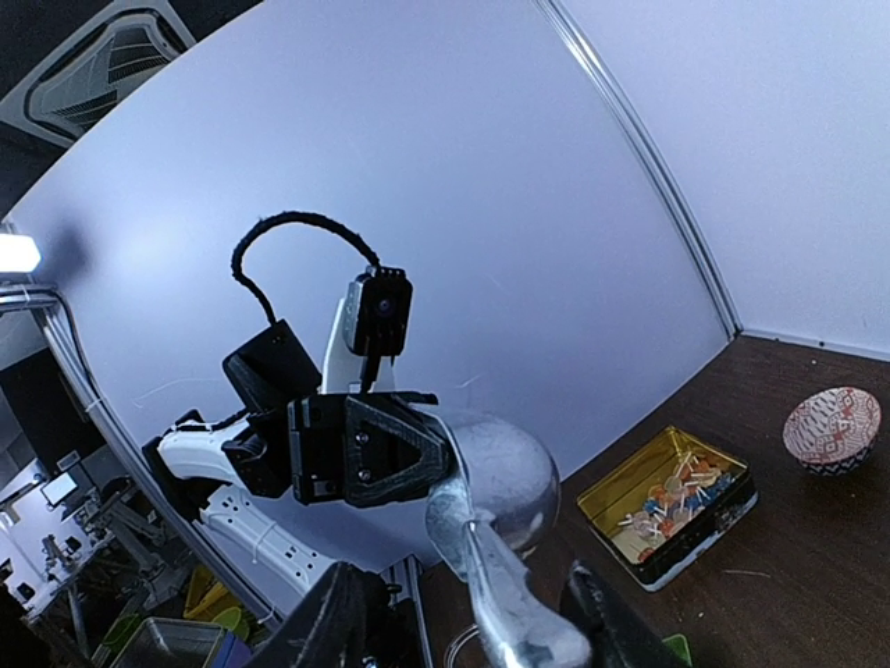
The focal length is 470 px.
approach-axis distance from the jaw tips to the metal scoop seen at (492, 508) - 3.2 cm
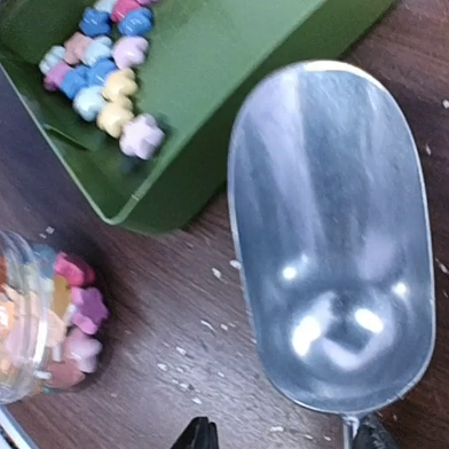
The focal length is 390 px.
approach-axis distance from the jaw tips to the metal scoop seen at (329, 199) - 4.5 cm
